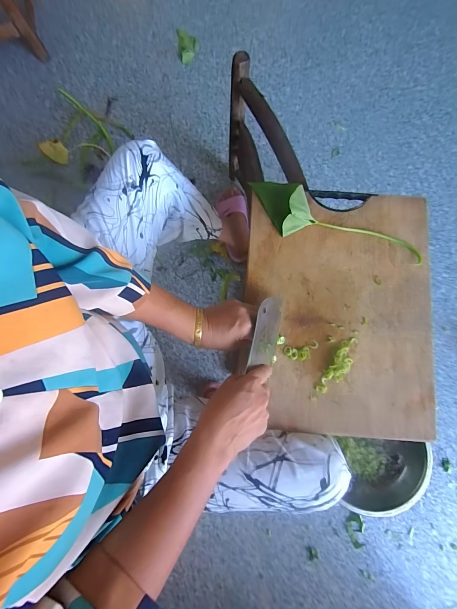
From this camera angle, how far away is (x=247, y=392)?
34.6cm

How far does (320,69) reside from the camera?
40.94 inches

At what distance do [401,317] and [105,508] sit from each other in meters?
0.47

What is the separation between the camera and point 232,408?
33.2 cm

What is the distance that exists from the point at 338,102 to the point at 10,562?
129.1 centimetres

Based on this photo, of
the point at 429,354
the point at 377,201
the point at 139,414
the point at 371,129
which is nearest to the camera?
the point at 139,414

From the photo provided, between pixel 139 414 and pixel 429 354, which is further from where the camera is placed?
pixel 429 354

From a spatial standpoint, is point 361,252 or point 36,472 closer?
point 36,472

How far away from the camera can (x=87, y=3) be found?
44.66 inches

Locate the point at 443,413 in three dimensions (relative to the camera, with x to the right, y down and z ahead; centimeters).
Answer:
(58.4, 29.6, 79.9)

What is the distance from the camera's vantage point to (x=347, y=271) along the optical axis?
49.4 cm

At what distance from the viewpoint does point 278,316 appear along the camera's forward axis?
450 millimetres

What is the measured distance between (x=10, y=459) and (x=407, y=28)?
5.296 ft

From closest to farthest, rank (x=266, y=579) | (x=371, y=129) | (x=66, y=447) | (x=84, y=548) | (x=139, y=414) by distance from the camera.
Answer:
(x=66, y=447) → (x=84, y=548) → (x=139, y=414) → (x=266, y=579) → (x=371, y=129)

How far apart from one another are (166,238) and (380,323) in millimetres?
473

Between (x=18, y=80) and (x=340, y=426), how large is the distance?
4.837ft

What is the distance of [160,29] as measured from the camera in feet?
3.50

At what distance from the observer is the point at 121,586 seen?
0.23m

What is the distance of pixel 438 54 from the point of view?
1.07m

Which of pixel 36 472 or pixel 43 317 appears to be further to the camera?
pixel 43 317

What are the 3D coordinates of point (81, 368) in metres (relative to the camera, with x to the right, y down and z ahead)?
(-0.119, 0.053, 0.240)

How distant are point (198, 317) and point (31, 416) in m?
0.24

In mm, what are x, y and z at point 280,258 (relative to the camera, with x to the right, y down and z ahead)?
(86, -77, 497)
